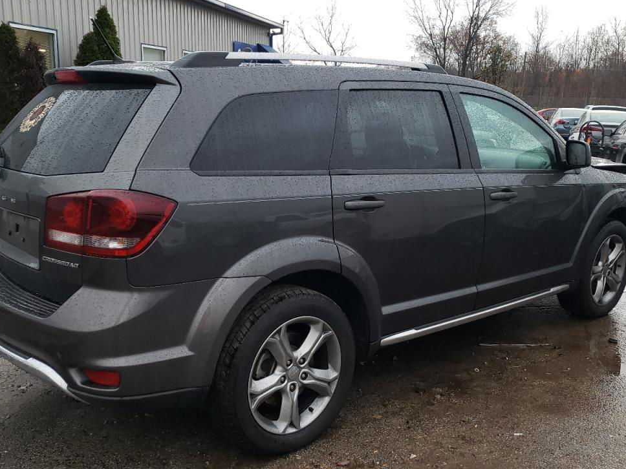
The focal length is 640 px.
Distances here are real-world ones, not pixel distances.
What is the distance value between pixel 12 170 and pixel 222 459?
5.63 ft

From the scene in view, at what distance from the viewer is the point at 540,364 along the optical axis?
4.26 meters

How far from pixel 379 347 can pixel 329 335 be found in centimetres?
44

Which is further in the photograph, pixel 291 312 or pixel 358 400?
pixel 358 400

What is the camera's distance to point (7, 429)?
3.31 metres

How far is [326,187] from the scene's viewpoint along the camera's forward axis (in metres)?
3.11

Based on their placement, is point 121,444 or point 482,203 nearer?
point 121,444

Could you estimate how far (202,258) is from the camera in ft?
8.70

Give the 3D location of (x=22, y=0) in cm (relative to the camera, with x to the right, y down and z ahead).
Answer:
(-497, -400, 1091)

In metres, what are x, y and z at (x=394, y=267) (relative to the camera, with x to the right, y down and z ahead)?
(0.44, 0.18, 3.41)

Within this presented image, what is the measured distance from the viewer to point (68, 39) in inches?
474

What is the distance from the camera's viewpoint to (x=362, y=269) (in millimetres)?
3220

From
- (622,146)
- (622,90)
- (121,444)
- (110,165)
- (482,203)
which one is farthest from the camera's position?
(622,90)

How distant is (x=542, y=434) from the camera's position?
331 centimetres

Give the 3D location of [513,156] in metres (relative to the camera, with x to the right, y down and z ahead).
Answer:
(1.34, -0.52, 4.25)

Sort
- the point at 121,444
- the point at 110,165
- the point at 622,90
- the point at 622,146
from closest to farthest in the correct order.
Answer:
the point at 110,165 < the point at 121,444 < the point at 622,146 < the point at 622,90

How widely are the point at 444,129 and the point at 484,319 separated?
2064mm

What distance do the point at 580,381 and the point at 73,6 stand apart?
37.7 ft

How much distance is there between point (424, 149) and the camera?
368 centimetres

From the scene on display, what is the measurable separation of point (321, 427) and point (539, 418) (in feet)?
4.09

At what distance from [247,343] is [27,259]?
1.06m

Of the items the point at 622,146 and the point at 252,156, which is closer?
the point at 252,156

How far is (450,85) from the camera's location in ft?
12.8
